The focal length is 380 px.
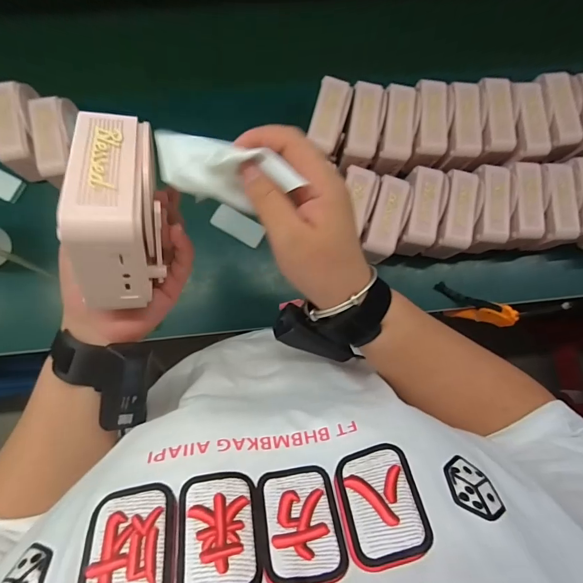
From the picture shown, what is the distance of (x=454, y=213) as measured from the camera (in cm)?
59.0

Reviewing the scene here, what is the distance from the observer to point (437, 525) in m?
0.185

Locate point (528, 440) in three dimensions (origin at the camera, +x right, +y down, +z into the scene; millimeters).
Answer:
(174, 109, 281)

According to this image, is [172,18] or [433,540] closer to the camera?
[433,540]

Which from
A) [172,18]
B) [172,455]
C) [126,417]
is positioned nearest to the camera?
[172,455]

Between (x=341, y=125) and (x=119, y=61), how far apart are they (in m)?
0.639

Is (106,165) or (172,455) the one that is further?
(106,165)

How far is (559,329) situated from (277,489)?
1.230 meters

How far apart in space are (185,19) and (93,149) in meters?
0.856

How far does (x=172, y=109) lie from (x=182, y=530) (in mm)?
1033

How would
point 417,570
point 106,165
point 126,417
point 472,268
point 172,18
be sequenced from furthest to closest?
point 172,18 > point 472,268 > point 126,417 > point 106,165 > point 417,570

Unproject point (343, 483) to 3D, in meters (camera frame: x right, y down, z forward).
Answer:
(0.029, 0.104, 0.209)

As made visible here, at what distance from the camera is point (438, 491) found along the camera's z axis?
7.75 inches

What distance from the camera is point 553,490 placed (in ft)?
0.822

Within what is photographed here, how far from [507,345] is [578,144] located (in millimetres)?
884

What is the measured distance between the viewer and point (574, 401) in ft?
3.906

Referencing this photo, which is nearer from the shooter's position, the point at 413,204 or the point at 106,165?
the point at 106,165

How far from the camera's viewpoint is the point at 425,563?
6.84 inches

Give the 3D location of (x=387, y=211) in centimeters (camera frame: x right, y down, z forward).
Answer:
(14.6, -12.2, 58.3)

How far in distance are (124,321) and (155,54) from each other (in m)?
0.881

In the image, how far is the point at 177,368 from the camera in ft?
1.304

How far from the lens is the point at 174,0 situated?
88.0 centimetres

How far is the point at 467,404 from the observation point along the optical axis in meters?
0.296
